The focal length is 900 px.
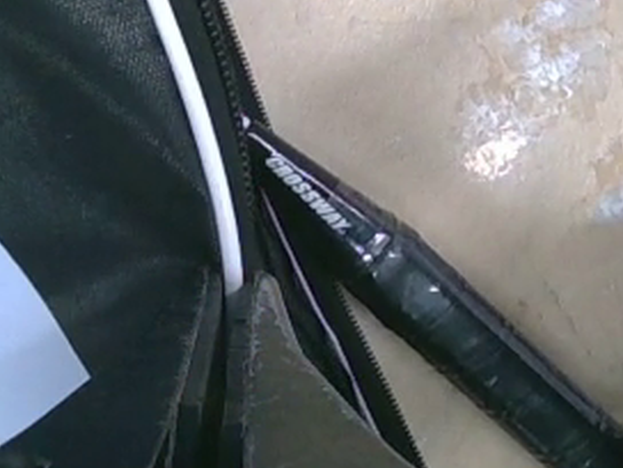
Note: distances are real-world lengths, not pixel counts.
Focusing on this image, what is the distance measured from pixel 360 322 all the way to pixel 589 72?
0.107m

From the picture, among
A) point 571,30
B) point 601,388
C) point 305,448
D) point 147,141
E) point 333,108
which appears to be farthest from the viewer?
point 601,388

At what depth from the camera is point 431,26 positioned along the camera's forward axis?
0.864 ft

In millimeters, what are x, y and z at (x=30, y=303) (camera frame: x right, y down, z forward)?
(-55, 13, 174)

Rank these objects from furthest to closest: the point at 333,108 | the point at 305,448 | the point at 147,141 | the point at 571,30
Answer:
the point at 571,30, the point at 333,108, the point at 147,141, the point at 305,448

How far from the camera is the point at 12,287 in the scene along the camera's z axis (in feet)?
0.570

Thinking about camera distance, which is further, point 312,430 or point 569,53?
point 569,53

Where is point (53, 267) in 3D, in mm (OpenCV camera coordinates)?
(-50, 6, 172)

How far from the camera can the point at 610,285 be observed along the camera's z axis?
0.294m

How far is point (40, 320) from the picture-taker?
17.4 cm

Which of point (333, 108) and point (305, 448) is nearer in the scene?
point (305, 448)

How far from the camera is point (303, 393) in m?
0.095

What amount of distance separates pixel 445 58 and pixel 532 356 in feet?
0.302

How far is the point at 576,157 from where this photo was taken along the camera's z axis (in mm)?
284

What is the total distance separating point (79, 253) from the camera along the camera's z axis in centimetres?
17.0

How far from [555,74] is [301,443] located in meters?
0.222

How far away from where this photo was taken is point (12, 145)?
165 millimetres

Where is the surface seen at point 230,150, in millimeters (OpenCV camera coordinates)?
(-13, -13, 137)

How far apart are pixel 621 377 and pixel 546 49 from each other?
0.362 feet

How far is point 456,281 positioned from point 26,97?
145mm

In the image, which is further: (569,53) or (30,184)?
(569,53)

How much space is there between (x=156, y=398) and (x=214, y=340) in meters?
0.020

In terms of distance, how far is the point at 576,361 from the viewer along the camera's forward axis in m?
0.294
